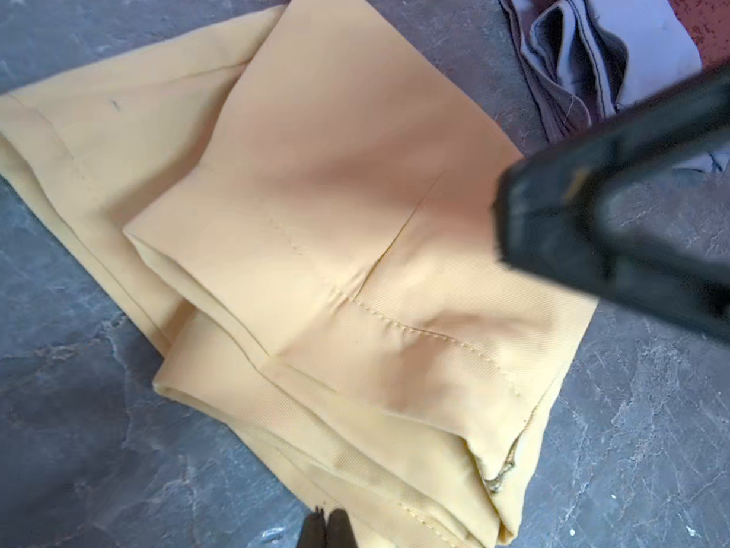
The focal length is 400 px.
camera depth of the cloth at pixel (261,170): 16.2 cm
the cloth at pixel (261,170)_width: 23.0 cm
